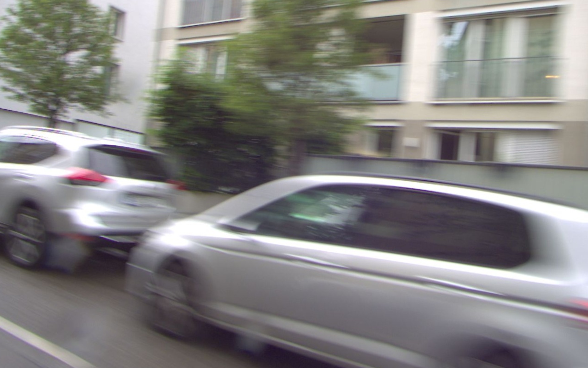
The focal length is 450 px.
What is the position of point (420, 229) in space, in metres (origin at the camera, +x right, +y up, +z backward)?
(0.92, -0.32, -3.20)

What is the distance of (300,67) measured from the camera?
8.32 metres

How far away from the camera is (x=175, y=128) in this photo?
34.1 feet

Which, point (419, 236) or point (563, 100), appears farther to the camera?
point (563, 100)

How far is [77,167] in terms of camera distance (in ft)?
19.2

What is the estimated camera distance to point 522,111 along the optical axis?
10.3m

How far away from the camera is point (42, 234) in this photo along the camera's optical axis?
5.76 meters

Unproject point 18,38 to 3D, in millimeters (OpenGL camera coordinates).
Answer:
(-8000, 4093, -14362)

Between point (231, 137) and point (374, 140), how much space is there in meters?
3.94

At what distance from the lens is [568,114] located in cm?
969

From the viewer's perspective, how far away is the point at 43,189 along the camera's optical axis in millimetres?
5889

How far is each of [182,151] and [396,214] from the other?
7.78 m

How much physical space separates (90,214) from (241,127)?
6030 millimetres

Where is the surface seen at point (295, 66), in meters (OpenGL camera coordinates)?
(0.04, 1.99, -8.02)

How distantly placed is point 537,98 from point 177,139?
842 centimetres

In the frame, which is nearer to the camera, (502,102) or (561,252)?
(561,252)

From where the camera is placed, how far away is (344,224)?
3456 mm

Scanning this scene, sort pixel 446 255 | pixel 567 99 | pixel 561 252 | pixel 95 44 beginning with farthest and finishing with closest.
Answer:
1. pixel 95 44
2. pixel 567 99
3. pixel 446 255
4. pixel 561 252

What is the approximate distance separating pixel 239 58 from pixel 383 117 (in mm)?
5083

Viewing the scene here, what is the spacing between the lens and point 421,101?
1171cm

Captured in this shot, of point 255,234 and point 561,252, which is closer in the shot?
point 561,252

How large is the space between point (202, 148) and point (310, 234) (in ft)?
23.7

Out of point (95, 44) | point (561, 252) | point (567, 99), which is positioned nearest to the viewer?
point (561, 252)
